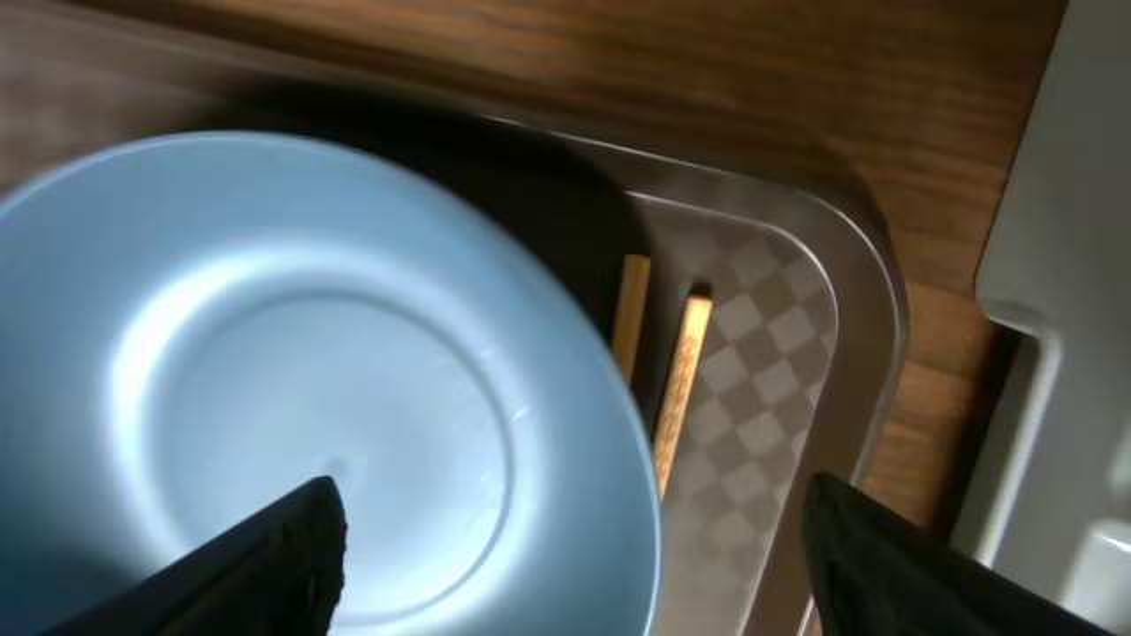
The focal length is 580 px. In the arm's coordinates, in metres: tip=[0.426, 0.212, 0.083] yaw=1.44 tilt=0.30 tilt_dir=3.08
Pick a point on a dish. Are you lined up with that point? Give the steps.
Dish: at (280, 325)
Going straight down, the gripper lands at: (565, 418)
Offset right in the picture ≈ -0.089 m
Offset up in the picture ≈ 0.020 m
Picture right, in the arm's axes = (cos(yaw), sin(yaw)) = (cos(1.44), sin(1.44)) = (0.130, 0.991)
Picture up, in the arm's axes = (-sin(yaw), cos(yaw)) = (-0.991, 0.130)
Move = offset right × picture right + offset up × picture up = -0.089 × (0.130, 0.991) + 0.020 × (-0.991, 0.130) = (-0.031, -0.086) m
New position = tip + move = (0.426, 0.212) + (-0.031, -0.086) = (0.395, 0.126) m
Length of the move = √((-0.031)² + (-0.086)²) = 0.091 m
Lined up (within 0.02 m)? 0.091 ≥ 0.02, so no
